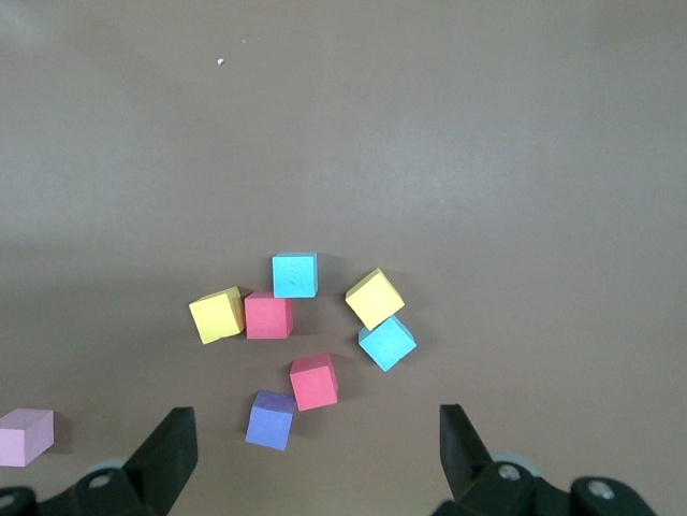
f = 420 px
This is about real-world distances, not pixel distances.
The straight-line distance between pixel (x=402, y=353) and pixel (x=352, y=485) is 0.266 m.
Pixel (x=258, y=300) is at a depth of 0.592 m.
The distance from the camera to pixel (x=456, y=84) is 0.610 m.
